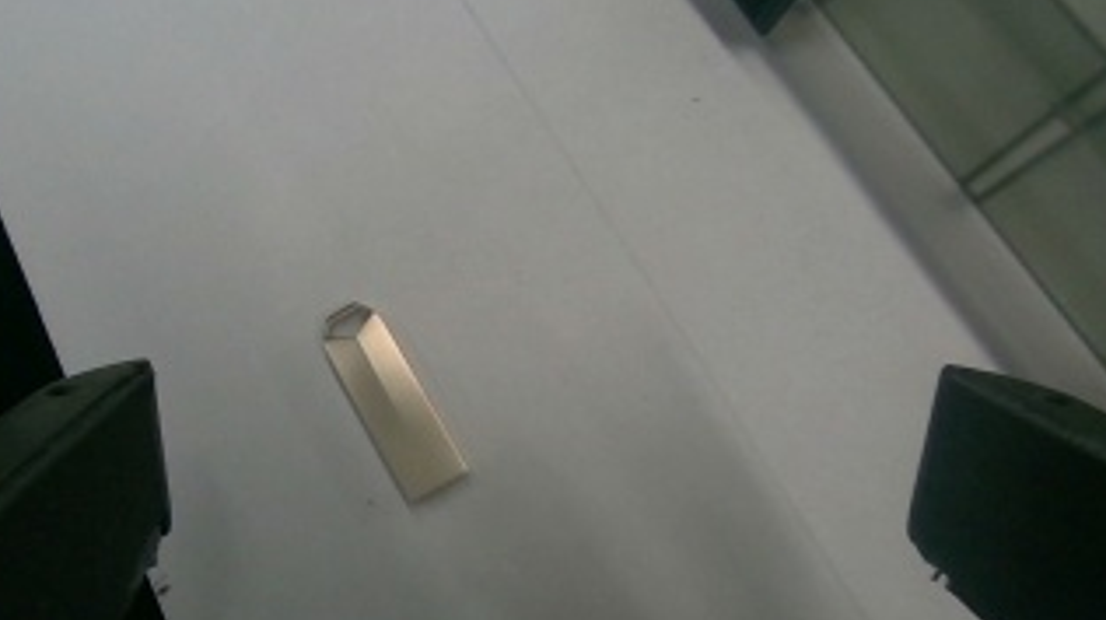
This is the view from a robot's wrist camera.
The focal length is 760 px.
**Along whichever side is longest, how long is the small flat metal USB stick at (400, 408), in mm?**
About 40 millimeters.

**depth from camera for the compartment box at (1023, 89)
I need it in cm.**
Roughly 11.2 centimeters from the viewpoint.

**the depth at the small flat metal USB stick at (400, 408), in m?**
Its depth is about 0.143 meters.

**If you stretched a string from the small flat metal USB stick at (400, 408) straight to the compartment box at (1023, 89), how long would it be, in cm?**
11.2 centimeters or so.

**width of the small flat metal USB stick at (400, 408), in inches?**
Approximately 0.5 inches.

